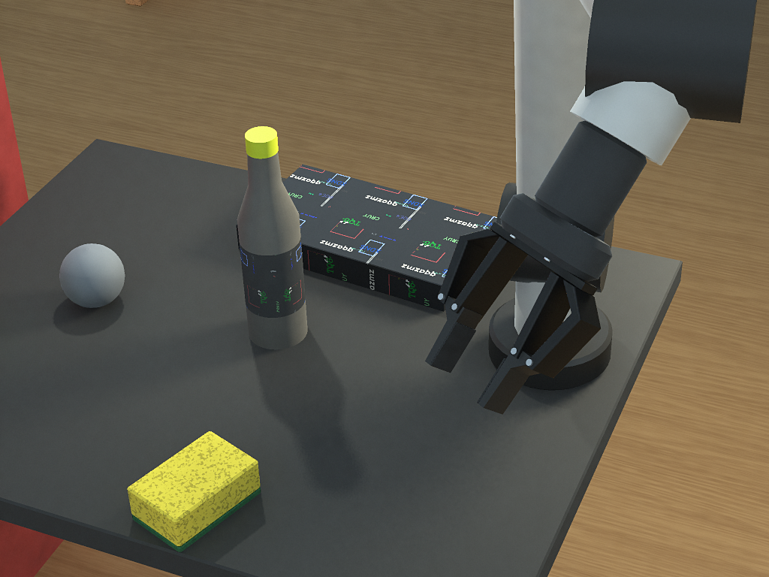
I'd like the distance from the camera to the bottle located at (270, 249). Measure in feet. Round it.
5 ft.

what is distance between the bottle located at (270, 249) and the spot at pixel (321, 185)
Measure in feet. Round it.
1 ft.

Distance from camera: which is greater, the sponge located at (194, 490) or the box located at (378, 234)?
The box.

